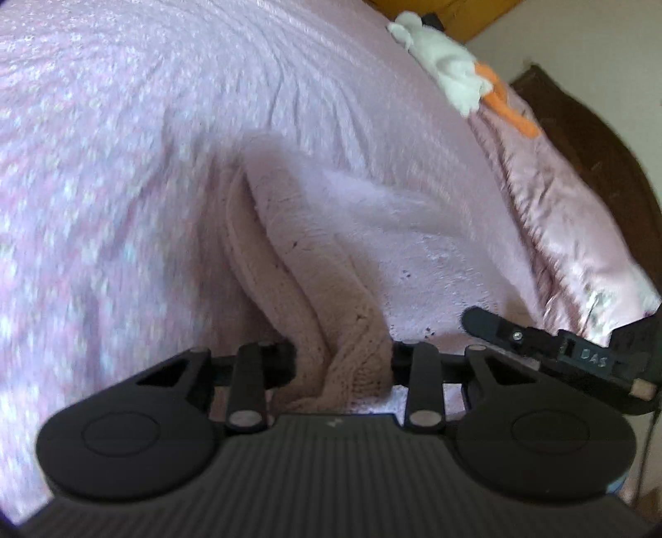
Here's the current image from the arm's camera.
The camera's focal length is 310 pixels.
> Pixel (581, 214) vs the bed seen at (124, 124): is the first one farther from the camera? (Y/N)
Y
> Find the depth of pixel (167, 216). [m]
approximately 0.177 metres
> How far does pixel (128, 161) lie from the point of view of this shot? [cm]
approximately 16.7 centimetres
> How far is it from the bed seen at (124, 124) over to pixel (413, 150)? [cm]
approximately 43.4 centimetres
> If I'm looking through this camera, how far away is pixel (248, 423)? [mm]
approximately 59 millimetres
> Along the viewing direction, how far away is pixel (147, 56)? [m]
approximately 0.201 metres
